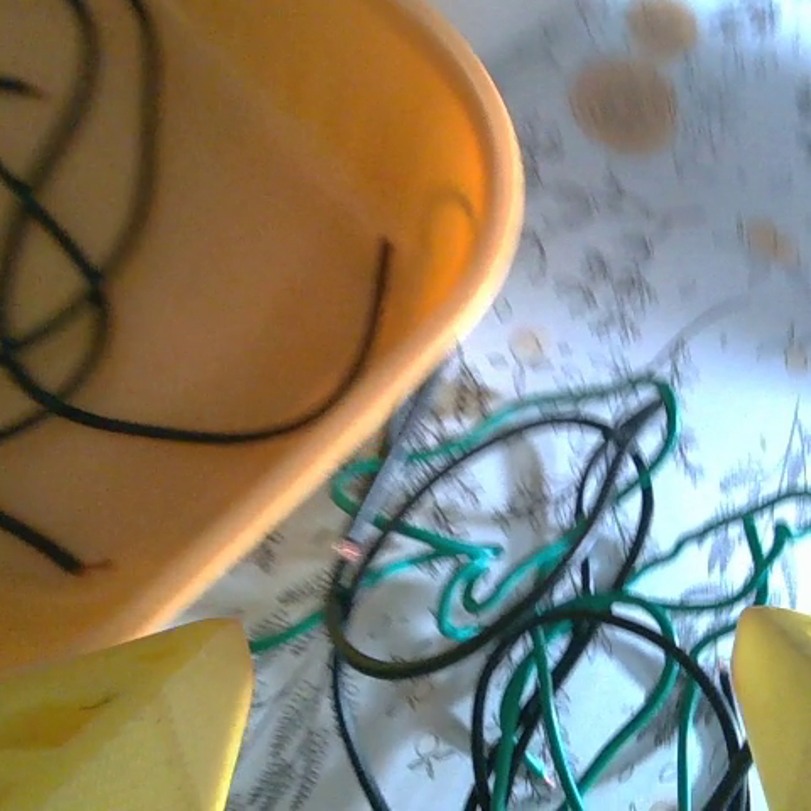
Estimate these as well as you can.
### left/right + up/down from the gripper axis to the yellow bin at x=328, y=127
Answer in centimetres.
left by 4.3 cm and up by 6.2 cm

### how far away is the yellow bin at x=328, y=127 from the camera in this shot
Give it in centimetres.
roughly 17.8 cm

